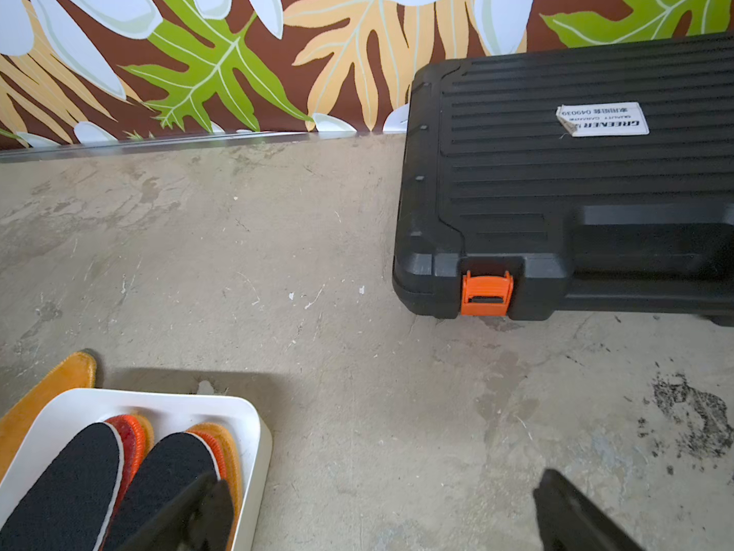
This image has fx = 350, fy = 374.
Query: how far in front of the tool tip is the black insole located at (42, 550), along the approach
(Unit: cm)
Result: 7.1
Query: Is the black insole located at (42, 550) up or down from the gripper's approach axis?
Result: down
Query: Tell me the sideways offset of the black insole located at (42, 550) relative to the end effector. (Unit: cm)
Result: 22.5 left
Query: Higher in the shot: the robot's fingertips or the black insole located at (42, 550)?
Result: the robot's fingertips
